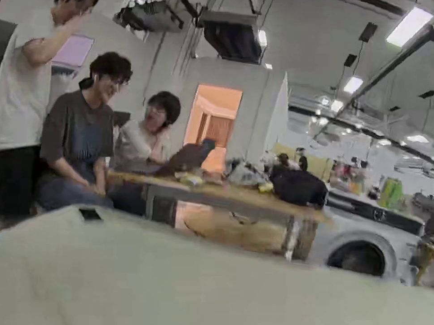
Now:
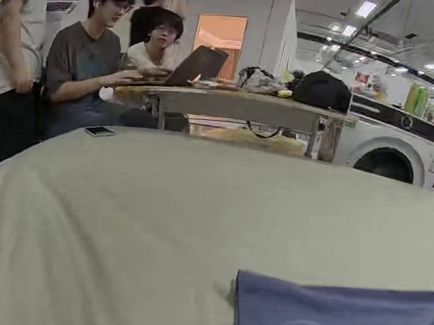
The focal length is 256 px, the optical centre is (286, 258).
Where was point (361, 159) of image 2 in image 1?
[335, 251]
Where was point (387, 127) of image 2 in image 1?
[360, 221]
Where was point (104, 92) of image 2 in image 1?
[96, 171]
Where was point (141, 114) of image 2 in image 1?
[131, 193]
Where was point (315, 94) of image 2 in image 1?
[294, 189]
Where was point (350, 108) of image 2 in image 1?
[326, 203]
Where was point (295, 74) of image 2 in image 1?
[280, 158]
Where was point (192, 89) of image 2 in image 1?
[179, 184]
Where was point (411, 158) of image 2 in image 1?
[383, 248]
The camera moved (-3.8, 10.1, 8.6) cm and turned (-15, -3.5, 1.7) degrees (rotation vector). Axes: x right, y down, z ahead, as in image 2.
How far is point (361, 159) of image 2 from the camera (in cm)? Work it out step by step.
Match in image 1: (335, 251)
Lens distortion: too large to triangulate
Depth: about 118.7 cm
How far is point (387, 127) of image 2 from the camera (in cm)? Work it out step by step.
Match in image 1: (360, 221)
Lens distortion: too large to triangulate
Depth: about 106.4 cm
